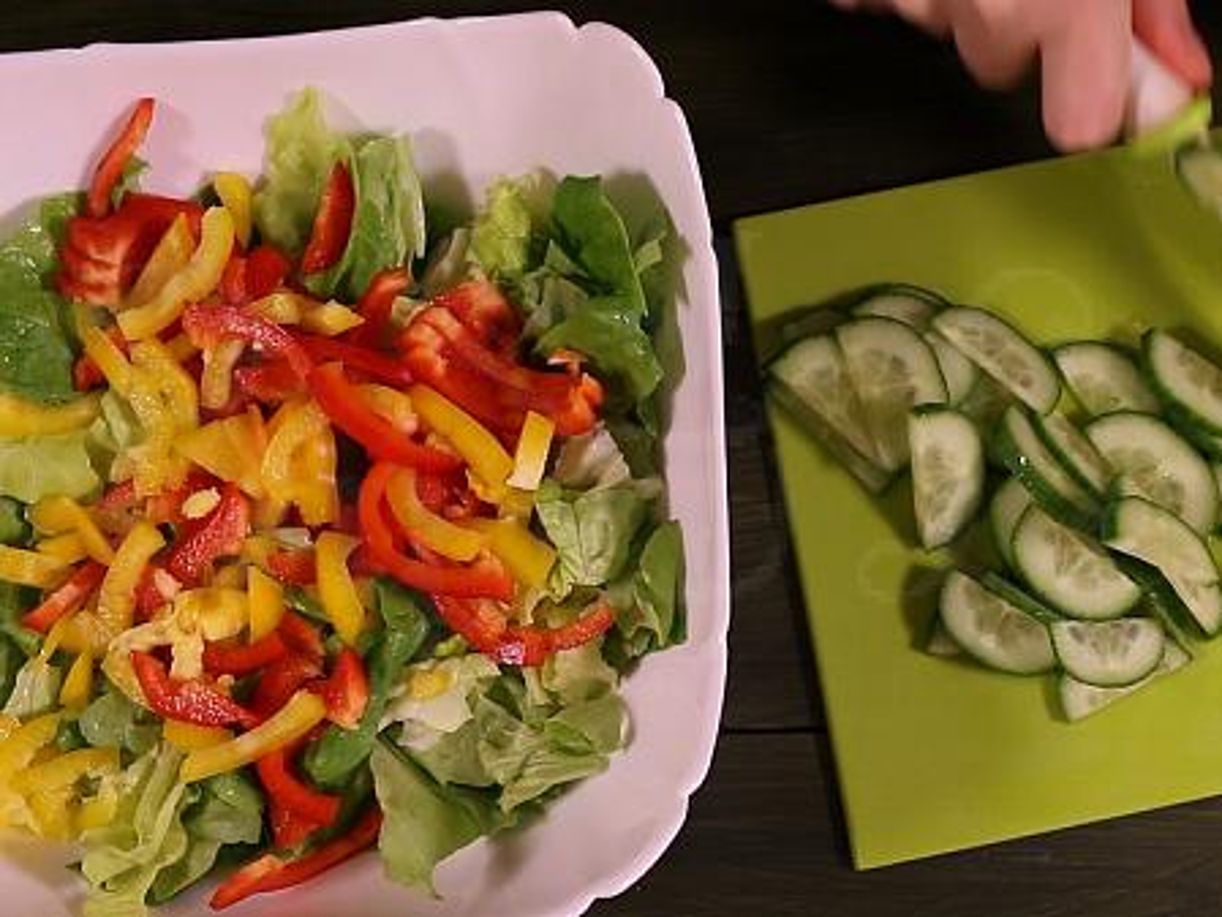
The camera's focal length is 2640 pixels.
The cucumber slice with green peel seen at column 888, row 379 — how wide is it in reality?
3.0 cm
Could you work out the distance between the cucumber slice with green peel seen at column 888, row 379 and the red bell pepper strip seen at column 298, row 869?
25.3 cm
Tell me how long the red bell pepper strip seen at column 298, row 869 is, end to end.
5.6 cm
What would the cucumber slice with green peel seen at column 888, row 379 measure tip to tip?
4.9 cm
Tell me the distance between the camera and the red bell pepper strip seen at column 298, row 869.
79.0 cm
